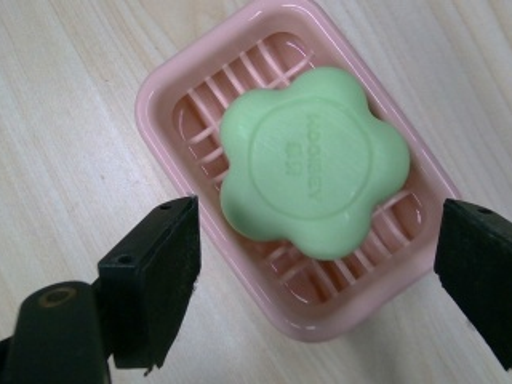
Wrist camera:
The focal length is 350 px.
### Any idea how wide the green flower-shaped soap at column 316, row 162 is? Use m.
0.059 metres

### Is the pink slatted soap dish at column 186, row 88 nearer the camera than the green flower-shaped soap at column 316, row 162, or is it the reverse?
the green flower-shaped soap

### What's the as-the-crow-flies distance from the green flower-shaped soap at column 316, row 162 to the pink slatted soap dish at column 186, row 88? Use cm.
6.5 centimetres

